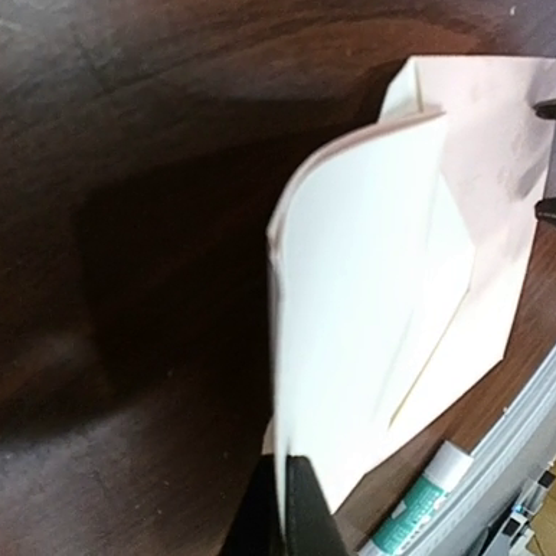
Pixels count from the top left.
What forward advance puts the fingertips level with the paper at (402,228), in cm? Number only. 6.2
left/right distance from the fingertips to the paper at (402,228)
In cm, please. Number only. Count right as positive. 3.4
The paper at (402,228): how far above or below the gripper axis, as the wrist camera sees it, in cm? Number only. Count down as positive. -2.9
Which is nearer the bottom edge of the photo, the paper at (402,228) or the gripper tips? the gripper tips
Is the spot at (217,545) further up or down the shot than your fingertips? down
